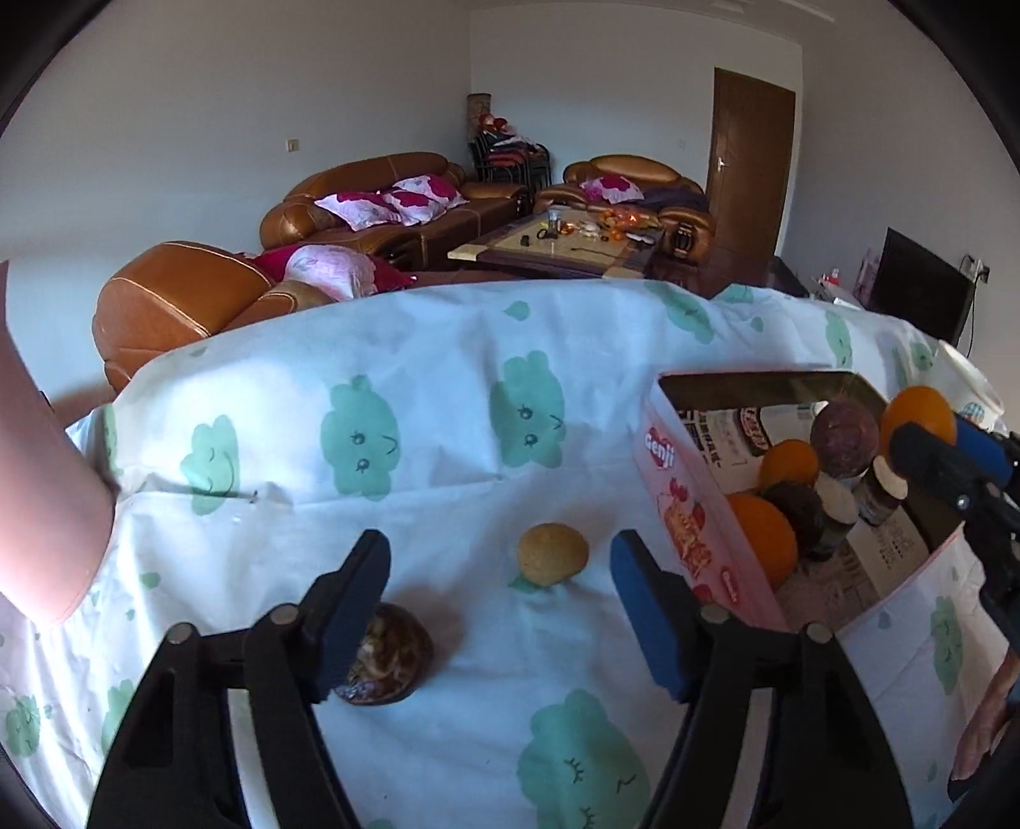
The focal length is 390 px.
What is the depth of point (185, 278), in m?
0.72
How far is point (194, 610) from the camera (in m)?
0.13
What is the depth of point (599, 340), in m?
0.21
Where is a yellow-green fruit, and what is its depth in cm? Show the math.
Location: (550, 551)
Edges: (518, 554), (588, 554)
Apparent size = 588 - 518 = 70 px
True size ≈ 2.8 cm
Depth = focal length × true size / apparent size = 390 × 2.8 / 70 = 15.6 cm
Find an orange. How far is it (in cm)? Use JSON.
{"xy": [766, 528], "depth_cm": 12.6}
